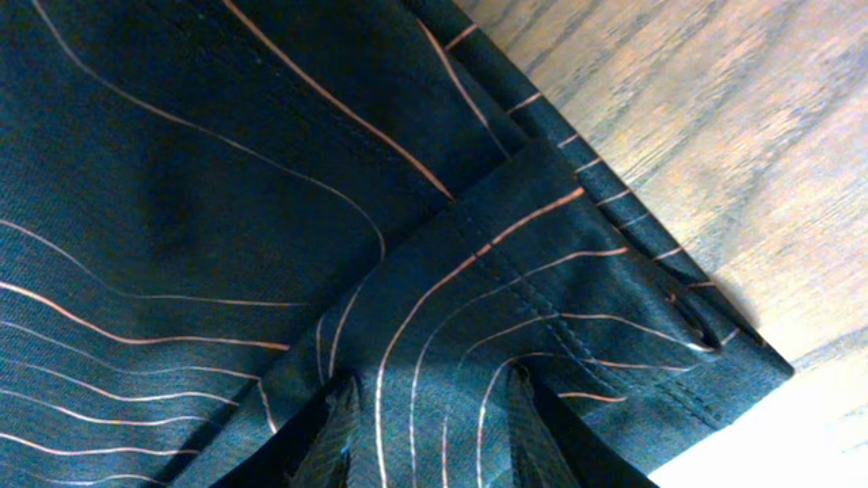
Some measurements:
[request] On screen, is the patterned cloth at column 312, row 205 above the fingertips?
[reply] yes
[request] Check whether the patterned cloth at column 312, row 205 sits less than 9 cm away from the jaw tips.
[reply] yes
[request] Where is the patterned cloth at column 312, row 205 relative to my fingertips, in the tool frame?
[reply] left by 2.3 cm, up by 4.2 cm, forward by 0.9 cm
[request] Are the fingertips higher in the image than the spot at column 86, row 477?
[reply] yes
